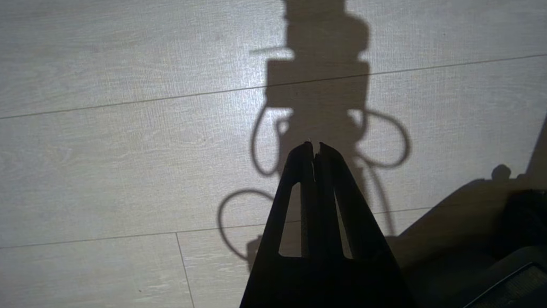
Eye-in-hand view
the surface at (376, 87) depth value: 44.7 cm
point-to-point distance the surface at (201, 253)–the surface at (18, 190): 28.4 cm
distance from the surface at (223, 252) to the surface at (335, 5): 37.5 cm
